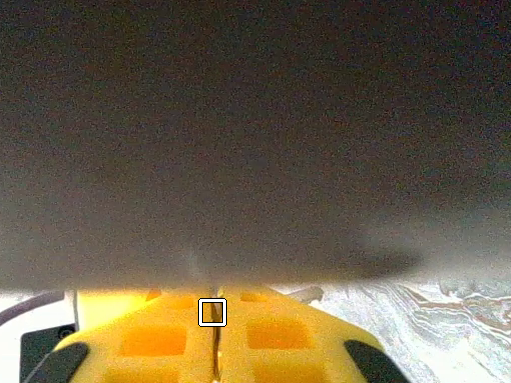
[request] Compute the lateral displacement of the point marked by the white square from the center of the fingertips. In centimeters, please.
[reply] left: 0.1 centimetres
